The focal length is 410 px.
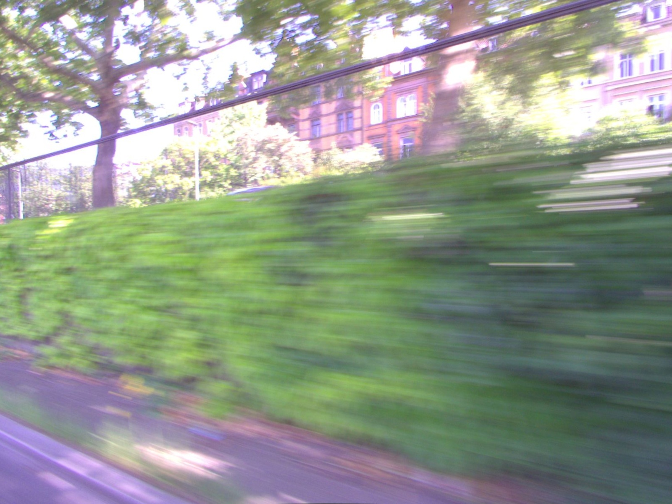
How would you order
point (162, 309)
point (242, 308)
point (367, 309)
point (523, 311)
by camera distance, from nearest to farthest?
point (523, 311)
point (367, 309)
point (242, 308)
point (162, 309)

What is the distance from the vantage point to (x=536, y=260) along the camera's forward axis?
208 cm

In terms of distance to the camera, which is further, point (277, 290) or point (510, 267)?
point (277, 290)

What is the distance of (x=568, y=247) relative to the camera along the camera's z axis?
208 centimetres

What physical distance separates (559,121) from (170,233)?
3333mm

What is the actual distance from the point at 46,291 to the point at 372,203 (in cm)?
474

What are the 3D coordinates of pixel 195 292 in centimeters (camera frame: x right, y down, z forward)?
(-131, 36, 380)

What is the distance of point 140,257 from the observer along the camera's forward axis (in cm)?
381

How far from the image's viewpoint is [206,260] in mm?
3689

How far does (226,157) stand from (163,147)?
970mm

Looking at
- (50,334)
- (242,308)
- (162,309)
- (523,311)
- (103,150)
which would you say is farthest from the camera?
(50,334)

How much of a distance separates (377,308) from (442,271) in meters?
0.48

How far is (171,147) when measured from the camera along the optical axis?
4.44 m

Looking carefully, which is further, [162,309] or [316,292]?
[162,309]

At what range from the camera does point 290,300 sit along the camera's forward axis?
3.13 m

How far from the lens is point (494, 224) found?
90.6 inches

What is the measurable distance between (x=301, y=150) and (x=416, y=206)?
129 cm

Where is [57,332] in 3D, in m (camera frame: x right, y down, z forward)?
(-3.68, 1.02, 5.34)

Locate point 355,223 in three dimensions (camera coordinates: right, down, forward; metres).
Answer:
(0.14, -0.19, 2.96)

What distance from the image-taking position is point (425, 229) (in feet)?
7.91

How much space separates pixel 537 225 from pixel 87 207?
5.28 m

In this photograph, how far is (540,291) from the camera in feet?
6.97

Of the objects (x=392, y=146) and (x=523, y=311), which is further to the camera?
(x=392, y=146)
